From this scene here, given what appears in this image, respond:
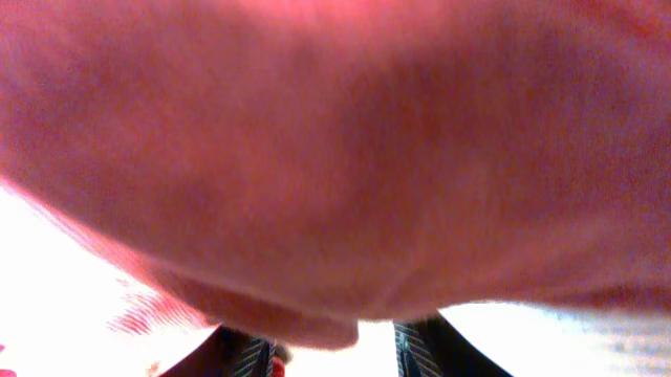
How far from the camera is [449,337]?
0.064 meters

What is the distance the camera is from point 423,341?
0.067 meters

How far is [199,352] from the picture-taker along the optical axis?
0.195ft

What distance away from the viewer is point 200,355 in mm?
59

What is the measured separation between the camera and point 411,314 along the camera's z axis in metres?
0.075
